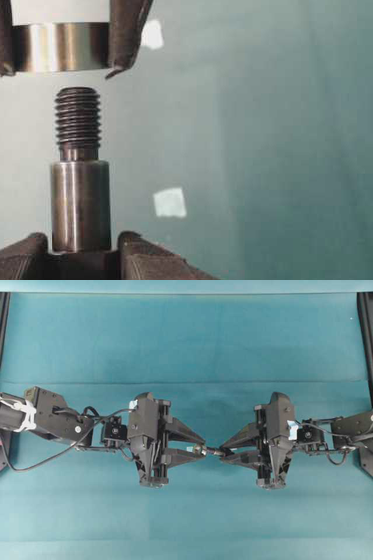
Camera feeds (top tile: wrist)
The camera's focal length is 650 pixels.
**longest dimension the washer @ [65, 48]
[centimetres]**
1.9 cm.

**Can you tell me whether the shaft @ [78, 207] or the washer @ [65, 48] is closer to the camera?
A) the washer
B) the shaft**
A

